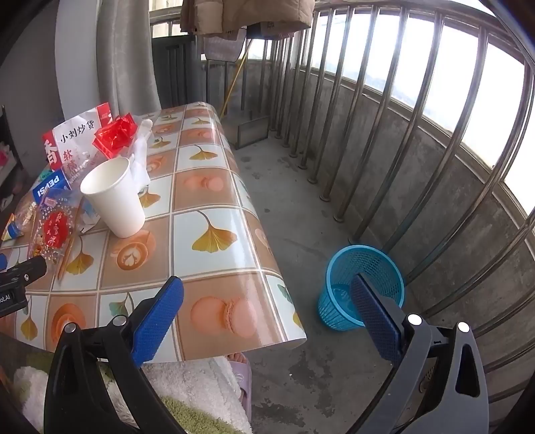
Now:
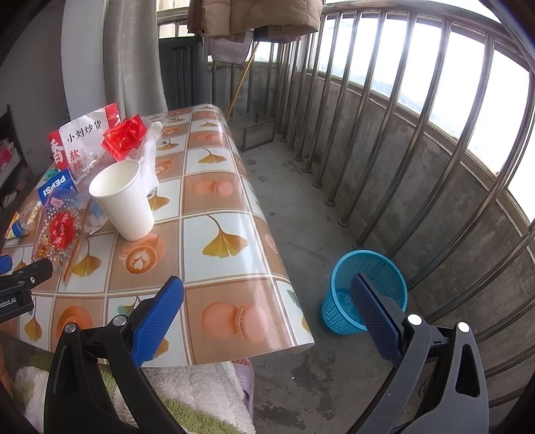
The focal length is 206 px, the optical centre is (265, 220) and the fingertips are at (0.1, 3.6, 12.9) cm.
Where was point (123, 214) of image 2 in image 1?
[114, 211]
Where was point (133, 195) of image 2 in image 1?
[124, 193]
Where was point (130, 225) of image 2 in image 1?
[121, 222]
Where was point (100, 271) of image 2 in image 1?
[92, 268]
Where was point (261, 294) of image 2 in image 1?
[251, 289]
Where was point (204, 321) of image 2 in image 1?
[193, 316]
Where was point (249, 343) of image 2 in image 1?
[239, 338]
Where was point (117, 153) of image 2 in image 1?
[109, 152]
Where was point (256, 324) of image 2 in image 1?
[246, 319]
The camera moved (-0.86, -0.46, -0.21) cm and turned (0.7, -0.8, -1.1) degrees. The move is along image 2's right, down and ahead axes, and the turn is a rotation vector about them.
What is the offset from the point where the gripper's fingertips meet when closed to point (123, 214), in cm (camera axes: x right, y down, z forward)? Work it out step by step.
Same point in image 1: (114, 211)
Lens distortion: too large to triangulate
Depth by eye ≈ 18.9 cm
Right of the camera ≈ -15.8 cm
Down from the camera ≈ -0.7 cm
Offset = (right, down, depth) - fingertips = (-15.8, -0.7, 18.9) - (0.1, 3.6, 12.9) = (-15.9, -4.3, 6.0) cm
Would closing now pinch that exact spot? no
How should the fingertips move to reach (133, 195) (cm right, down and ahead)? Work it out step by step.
Same point in image 1: (124, 193)
Lens distortion: too large to triangulate
Depth by eye ≈ 18.7 cm
Right of the camera ≈ -14.1 cm
Down from the camera ≈ -2.6 cm
Offset = (right, down, depth) - fingertips = (-14.1, -2.6, 18.7) - (0.1, 3.6, 12.9) = (-14.2, -6.2, 5.8) cm
Would closing now pinch that exact spot? no
